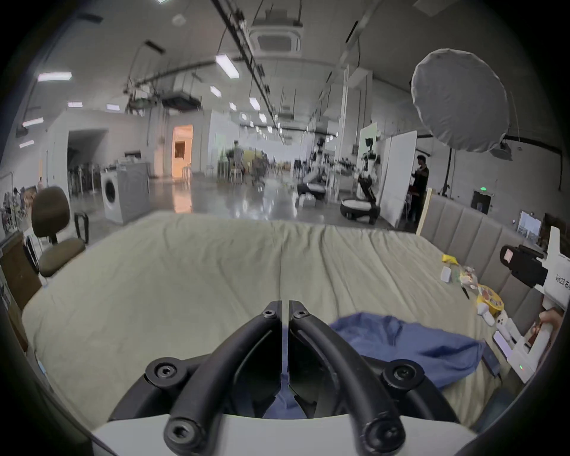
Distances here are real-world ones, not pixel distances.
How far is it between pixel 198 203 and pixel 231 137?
4765 mm

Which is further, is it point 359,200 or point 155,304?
point 359,200

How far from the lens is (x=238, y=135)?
640.3cm

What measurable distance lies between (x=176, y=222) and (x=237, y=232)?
1.272 ft

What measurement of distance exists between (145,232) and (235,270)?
588 millimetres

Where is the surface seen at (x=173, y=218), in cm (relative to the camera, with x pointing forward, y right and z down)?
(87.3, -67.2, -5.9)

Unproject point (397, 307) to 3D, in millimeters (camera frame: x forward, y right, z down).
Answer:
(418, 352, 247)

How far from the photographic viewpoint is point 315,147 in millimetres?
3772

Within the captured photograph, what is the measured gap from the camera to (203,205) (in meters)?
3.008

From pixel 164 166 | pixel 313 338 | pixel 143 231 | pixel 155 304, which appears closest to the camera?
pixel 313 338

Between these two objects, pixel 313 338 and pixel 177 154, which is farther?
pixel 177 154

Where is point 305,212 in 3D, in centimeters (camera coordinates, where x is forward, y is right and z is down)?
(307.8, 37.4, -29.4)

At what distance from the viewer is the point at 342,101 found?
16.015ft

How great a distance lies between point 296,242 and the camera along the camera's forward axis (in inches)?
30.39

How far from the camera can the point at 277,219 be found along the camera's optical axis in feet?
8.691

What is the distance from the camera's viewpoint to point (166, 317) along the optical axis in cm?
30.4

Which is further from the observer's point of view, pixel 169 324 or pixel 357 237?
pixel 357 237

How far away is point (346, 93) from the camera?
4595 mm

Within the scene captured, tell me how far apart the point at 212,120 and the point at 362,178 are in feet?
20.515

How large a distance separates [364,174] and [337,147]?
359.0 cm

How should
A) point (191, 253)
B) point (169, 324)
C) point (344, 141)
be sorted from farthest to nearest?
point (344, 141), point (191, 253), point (169, 324)

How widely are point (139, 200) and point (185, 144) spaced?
5500 mm

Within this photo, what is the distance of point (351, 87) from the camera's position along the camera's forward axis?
3.570 m
